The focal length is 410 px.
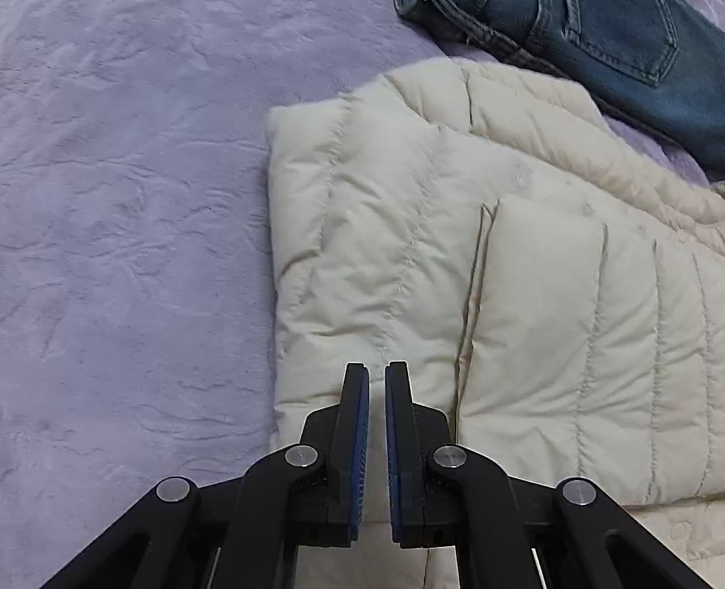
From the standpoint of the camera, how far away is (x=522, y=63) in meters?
0.250

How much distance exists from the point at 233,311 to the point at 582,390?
0.147 m

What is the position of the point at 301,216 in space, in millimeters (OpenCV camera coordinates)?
(-23, -29, 152)

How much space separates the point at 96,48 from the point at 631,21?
0.433 metres

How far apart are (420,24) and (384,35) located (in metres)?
0.036

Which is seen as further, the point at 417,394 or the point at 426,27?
the point at 426,27

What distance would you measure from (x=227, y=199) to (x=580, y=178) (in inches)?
7.30

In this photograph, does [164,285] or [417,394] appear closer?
[417,394]

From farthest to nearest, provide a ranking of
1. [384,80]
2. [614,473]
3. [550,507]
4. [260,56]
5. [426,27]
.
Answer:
[426,27] → [260,56] → [384,80] → [614,473] → [550,507]

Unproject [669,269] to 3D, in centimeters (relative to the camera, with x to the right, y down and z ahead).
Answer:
(14.8, -1.0, 16.0)

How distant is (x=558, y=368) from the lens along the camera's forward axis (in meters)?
0.143

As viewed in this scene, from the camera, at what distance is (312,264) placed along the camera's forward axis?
0.492ft

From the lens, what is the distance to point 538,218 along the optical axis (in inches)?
6.29

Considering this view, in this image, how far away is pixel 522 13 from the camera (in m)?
0.229

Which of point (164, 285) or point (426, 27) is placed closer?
point (164, 285)

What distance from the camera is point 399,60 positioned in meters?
0.235

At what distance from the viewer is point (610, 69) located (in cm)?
25.3

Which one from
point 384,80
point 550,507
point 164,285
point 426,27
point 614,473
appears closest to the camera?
point 550,507

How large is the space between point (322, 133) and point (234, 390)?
111mm

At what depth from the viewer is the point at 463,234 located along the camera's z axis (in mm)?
155

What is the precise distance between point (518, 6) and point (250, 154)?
0.219 metres

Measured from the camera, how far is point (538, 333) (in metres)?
0.146

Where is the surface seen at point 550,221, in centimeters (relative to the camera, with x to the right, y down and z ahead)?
(7.9, -3.0, 16.0)
